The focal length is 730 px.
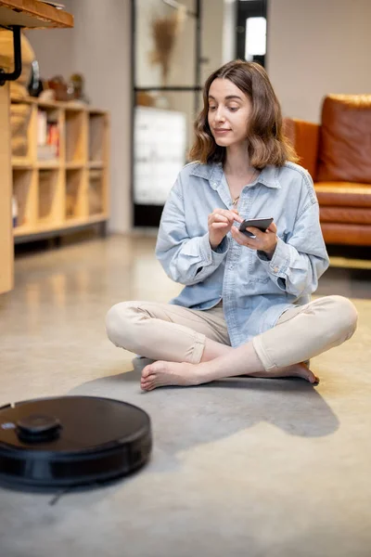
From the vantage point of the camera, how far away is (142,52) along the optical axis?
5.45 metres

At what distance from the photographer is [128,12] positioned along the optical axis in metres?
5.44

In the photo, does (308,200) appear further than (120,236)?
No

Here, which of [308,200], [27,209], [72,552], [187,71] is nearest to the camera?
[72,552]

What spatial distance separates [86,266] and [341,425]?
8.14 ft

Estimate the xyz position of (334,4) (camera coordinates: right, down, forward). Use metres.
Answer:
(1.01, -1.86, 4.94)

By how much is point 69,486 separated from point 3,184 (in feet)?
6.40

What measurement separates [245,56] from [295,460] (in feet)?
14.3

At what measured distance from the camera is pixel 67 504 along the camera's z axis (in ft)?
3.88

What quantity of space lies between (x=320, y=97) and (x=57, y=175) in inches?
74.9

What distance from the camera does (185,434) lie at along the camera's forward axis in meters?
1.51

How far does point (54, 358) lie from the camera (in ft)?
6.95

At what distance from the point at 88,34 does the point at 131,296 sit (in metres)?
3.18

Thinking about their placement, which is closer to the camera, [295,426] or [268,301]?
[295,426]

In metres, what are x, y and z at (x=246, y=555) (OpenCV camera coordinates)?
(0.09, 0.40, 1.04)

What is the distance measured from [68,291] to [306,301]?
1.51 m

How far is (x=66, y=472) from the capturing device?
120cm

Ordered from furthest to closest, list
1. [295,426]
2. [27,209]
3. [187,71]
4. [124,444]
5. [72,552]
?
[187,71] > [27,209] > [295,426] > [124,444] > [72,552]

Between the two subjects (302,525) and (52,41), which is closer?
(302,525)

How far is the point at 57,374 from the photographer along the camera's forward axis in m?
1.96

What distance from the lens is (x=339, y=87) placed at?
498cm

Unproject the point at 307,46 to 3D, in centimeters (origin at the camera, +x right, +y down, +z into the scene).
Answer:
(85, -161, 504)

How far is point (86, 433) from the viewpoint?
125 cm
